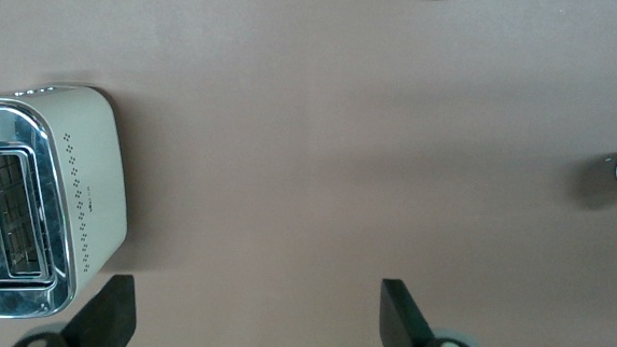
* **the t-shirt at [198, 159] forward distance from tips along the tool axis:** Not visible.
